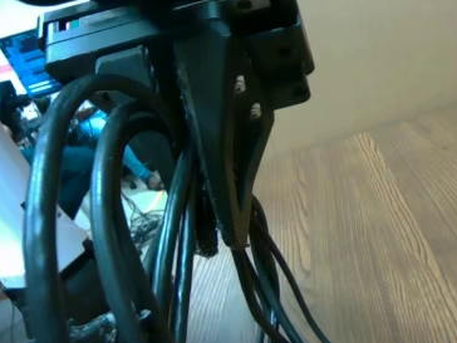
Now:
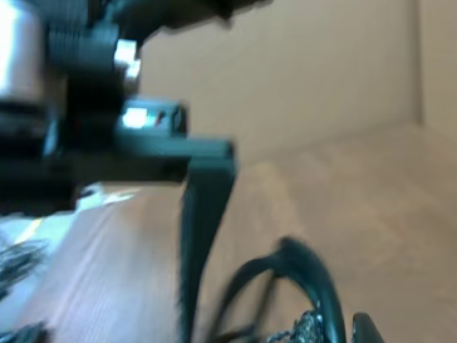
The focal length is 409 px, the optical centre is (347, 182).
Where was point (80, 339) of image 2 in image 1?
[202, 292]
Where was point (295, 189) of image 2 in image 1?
[394, 158]
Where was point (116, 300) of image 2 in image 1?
[230, 260]
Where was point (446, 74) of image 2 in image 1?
out of view
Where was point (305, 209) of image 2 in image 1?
[405, 178]
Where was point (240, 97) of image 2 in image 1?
[338, 68]
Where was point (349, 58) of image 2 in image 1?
[450, 20]
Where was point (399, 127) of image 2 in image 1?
out of view
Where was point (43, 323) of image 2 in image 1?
hidden
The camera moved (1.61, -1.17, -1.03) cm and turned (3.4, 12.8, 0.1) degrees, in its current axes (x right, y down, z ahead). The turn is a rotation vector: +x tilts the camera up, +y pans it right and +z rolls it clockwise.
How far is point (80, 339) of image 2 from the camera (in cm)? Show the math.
Same point in image 1: (202, 292)
Lens distortion: small
Without the rotation = (202, 292) rotated by (-3.4, -12.8, -0.1) degrees = (84, 334)
Parallax in y = 334 − 339 = -5 px, too small to triangulate
Depth by eye ≈ 51.5 cm
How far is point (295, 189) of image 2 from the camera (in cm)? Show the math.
Same point in image 1: (394, 158)
Lens distortion: small
Without the rotation = (394, 158) rotated by (-3.4, -12.8, -0.1) degrees = (302, 182)
Parallax in x = 302 − 295 = 7 px, too small to triangulate
Depth by eye ≈ 80.9 cm
